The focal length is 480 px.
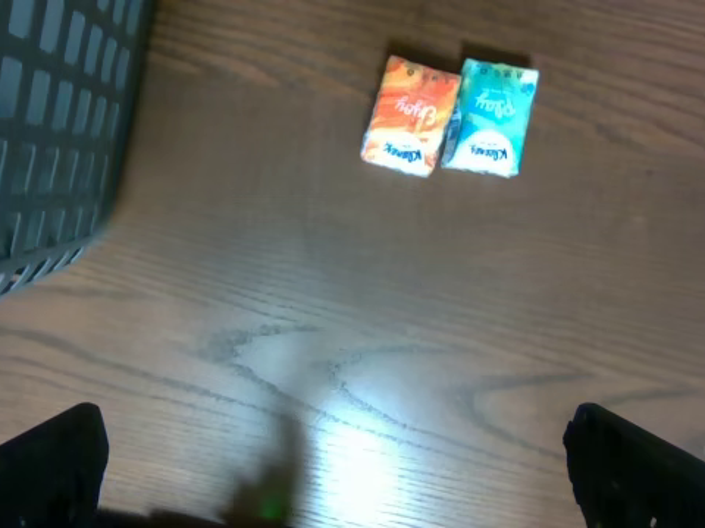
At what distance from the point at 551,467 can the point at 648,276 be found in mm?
173

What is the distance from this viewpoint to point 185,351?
390 millimetres

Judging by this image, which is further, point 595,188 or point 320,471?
point 320,471

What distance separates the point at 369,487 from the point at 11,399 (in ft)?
1.04

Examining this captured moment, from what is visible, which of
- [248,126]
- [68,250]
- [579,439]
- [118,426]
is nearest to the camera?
[579,439]

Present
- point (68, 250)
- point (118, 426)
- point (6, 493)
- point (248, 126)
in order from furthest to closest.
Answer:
1. point (118, 426)
2. point (248, 126)
3. point (68, 250)
4. point (6, 493)

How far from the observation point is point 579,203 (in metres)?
0.37

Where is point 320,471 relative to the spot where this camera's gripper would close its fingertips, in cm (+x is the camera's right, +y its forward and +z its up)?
(-2.2, 30.7, -14.2)

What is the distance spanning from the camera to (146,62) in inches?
14.18

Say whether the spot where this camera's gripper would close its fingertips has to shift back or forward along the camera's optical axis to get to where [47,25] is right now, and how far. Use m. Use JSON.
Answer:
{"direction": "forward", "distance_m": 0.119}

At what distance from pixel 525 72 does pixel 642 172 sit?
0.12m

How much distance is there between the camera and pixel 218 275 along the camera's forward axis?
0.38m

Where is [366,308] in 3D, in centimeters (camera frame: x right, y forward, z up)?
(1.1, 38.4, -3.6)

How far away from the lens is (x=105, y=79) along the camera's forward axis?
290 millimetres

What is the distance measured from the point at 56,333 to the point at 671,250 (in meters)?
0.50

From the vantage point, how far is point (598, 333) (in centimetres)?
38.5

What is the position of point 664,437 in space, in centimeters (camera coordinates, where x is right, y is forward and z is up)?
(25.3, 39.5, -14.1)

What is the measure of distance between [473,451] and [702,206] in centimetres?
26.1

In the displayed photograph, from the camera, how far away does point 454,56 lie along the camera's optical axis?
1.176ft

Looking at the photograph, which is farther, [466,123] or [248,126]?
[248,126]

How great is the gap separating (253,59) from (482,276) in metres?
0.24

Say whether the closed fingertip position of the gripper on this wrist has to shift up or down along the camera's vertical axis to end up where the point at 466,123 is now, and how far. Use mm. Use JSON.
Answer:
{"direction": "up", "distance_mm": 130}

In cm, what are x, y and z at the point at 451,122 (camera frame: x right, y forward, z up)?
(6.9, 33.6, 9.9)

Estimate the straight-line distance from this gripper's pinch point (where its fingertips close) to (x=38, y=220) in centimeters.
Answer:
24.0

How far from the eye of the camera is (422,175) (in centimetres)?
34.5

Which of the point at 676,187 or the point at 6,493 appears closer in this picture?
the point at 6,493

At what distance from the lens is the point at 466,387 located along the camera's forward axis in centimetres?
39.2
